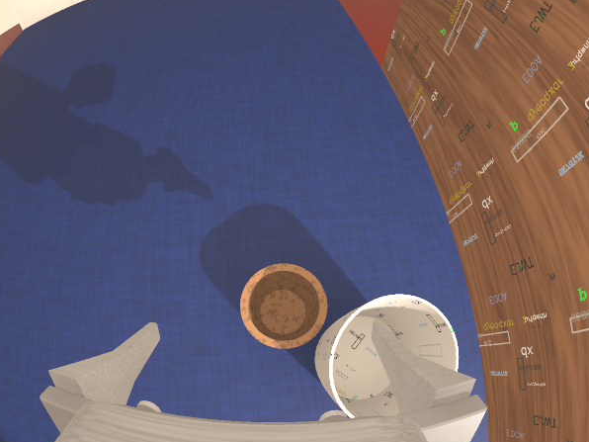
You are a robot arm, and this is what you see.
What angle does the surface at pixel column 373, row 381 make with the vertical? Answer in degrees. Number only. 90
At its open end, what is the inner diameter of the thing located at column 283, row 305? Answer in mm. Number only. 40
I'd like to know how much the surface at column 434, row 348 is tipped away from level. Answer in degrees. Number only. 89
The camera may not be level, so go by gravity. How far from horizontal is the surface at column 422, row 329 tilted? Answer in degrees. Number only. 89
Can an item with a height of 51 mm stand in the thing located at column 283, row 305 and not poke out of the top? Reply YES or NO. NO.
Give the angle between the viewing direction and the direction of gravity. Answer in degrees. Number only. 24
